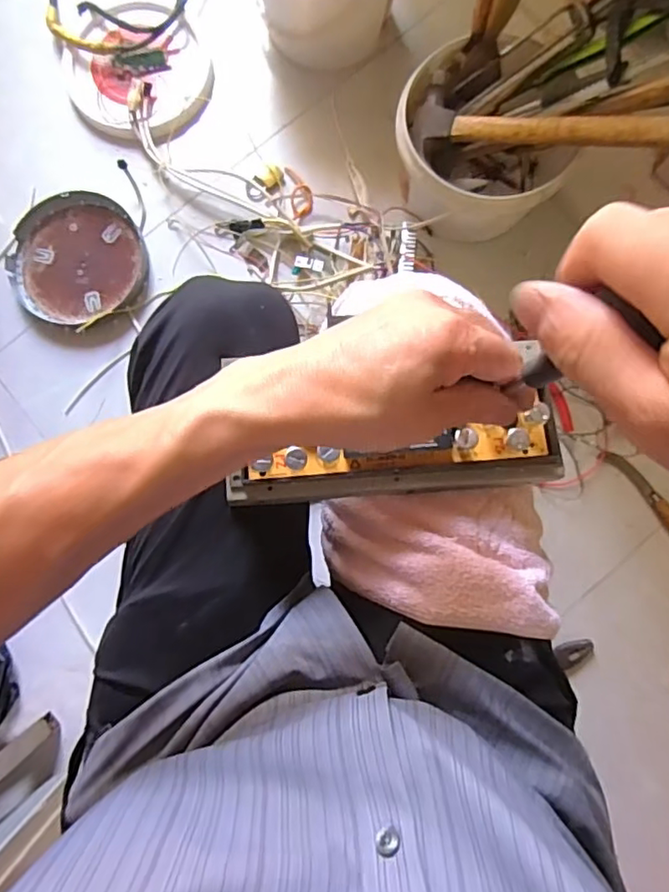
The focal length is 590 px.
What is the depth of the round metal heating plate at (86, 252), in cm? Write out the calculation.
Opposite edges: (5, 260), (149, 260)
Physical size: about 21.9 cm
Size in pixels = 149 - 5 = 144 px
Depth = focal length * physical size / size in pixels = 590 * 21.9 / 144 = 89.7 cm
